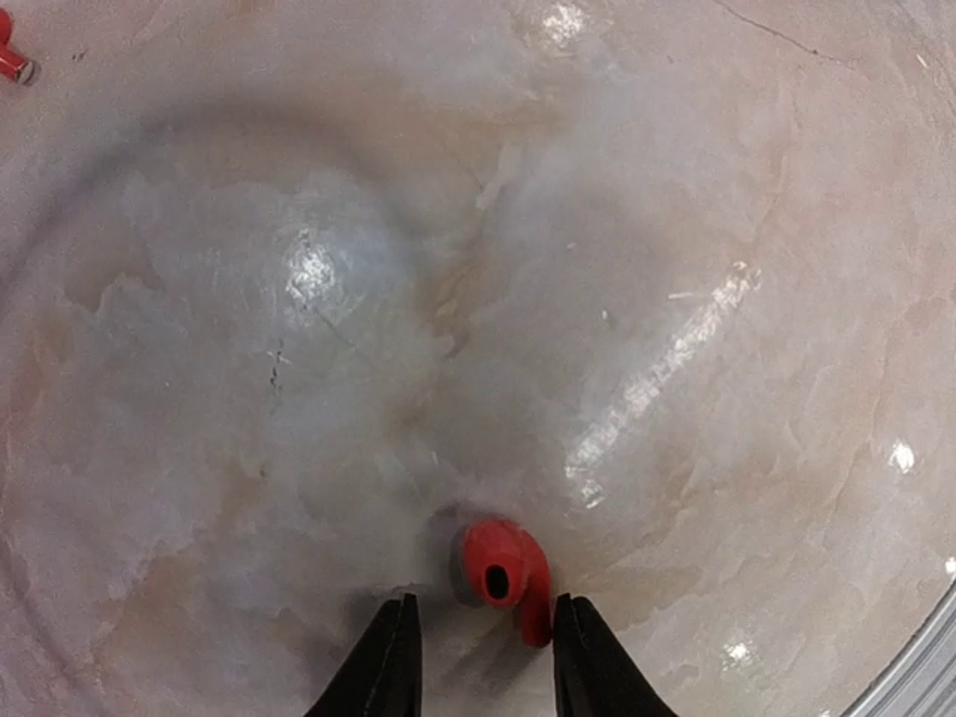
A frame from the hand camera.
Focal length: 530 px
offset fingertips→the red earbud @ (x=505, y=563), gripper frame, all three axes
0.3 centimeters to the right; 1.4 centimeters up; 0.2 centimeters forward
